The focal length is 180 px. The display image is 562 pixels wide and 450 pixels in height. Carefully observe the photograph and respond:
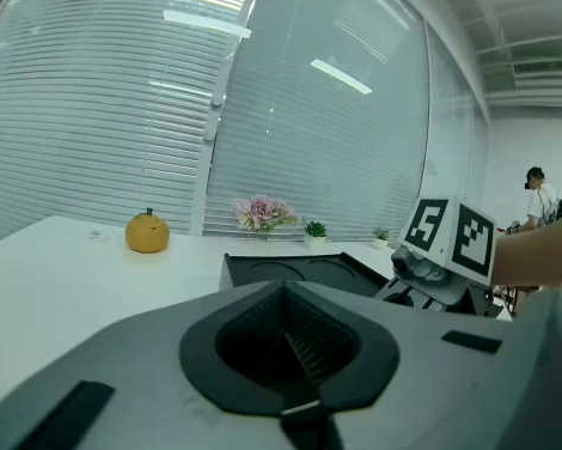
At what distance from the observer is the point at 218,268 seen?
0.37m

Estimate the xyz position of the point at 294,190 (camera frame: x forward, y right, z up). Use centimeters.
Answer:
(58.2, 4.6, 11.1)

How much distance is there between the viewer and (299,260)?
32.8cm

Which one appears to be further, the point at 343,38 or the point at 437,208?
the point at 343,38

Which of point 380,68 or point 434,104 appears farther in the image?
point 434,104

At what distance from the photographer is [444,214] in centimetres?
14.3

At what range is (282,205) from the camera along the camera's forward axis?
21.12 inches

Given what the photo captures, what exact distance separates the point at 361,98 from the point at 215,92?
55.9 centimetres

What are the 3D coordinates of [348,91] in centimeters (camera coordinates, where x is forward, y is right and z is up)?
(54.4, 26.2, 49.6)

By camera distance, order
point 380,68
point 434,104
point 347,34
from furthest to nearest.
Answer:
point 434,104 → point 380,68 → point 347,34

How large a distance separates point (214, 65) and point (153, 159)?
315 millimetres

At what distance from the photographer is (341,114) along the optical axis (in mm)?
562

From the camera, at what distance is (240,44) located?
0.36 meters

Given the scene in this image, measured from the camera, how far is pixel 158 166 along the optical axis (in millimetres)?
407

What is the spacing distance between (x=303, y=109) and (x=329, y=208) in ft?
1.20

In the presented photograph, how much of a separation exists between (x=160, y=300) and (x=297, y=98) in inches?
24.40

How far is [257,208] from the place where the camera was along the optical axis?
490 mm

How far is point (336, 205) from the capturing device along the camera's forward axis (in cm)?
66.9

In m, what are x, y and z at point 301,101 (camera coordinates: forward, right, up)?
(0.493, 0.070, 0.395)

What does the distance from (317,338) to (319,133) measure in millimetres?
606

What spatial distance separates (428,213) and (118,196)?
25.42 inches

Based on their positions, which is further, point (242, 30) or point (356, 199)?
point (356, 199)

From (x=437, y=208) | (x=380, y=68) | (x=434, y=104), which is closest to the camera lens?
(x=437, y=208)
